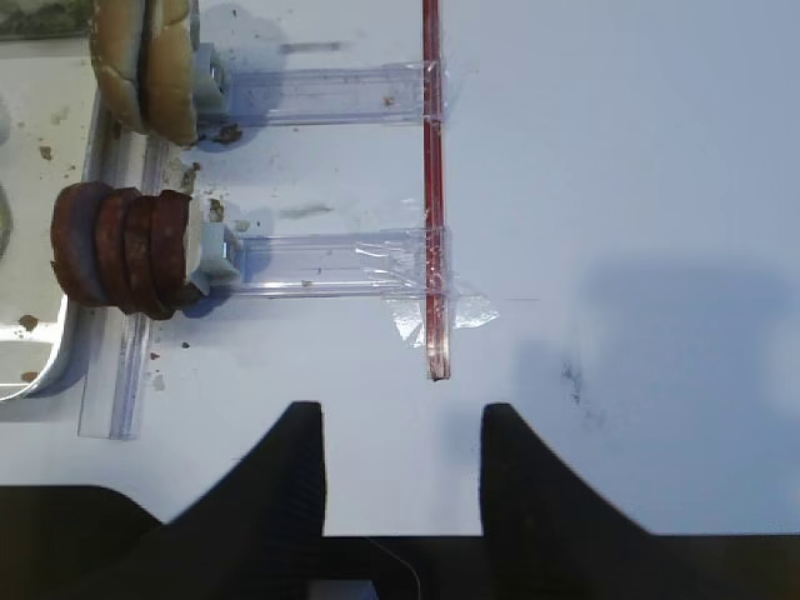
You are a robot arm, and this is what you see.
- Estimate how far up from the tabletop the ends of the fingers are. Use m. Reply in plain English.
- To bring its tips level with the tabletop, the hand must descend 0.203 meters.
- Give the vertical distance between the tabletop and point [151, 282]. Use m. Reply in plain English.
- Measured up from the tabletop, point [151, 282] is at 0.050 meters.
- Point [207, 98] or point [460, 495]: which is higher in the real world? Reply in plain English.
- Of point [207, 98] and point [460, 495], point [207, 98] is higher.
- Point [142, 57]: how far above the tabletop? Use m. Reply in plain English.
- Measured up from the tabletop, point [142, 57] is at 0.082 meters.
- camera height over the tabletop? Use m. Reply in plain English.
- The lens's height over the tabletop is 0.326 meters.
